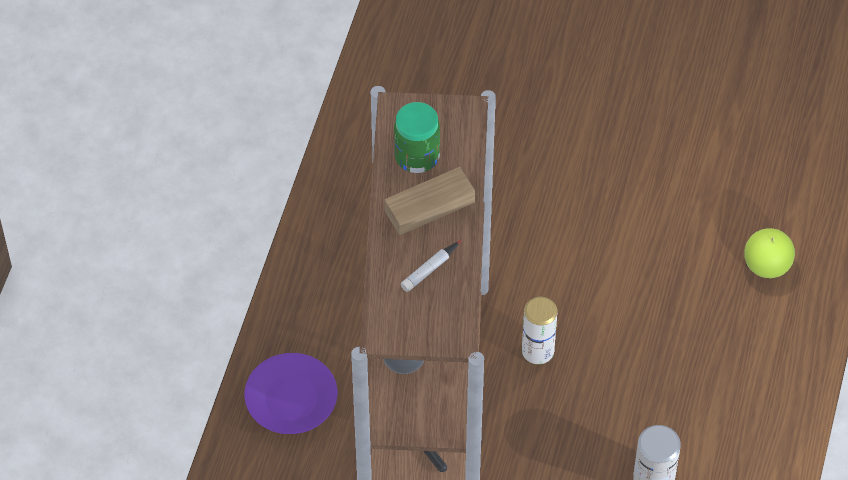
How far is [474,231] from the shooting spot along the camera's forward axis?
392.1cm

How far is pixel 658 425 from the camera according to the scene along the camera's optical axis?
4.24m

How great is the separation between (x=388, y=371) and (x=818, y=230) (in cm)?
88.2

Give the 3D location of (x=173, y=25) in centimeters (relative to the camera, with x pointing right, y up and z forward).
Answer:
(-53.9, 46.2, 587.2)

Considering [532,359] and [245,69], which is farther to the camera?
[245,69]

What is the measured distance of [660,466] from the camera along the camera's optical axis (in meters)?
4.22

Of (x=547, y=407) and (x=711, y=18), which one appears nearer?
(x=547, y=407)

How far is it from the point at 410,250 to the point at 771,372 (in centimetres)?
81.2

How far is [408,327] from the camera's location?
12.584ft

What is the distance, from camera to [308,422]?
4.37 meters

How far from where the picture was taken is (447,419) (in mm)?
4064

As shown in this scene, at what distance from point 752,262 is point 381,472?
28.01 inches

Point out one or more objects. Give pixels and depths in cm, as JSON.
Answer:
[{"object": "jar", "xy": [417, 137], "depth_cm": 389.5}, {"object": "can", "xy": [657, 454], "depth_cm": 421.4}]

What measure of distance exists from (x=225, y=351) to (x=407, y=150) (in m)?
1.60

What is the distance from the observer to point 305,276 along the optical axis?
4.53 meters

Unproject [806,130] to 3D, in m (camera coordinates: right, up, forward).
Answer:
(0.657, 0.188, 4.686)

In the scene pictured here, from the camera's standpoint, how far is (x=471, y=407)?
3909 millimetres

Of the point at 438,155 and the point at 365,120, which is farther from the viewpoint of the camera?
the point at 365,120
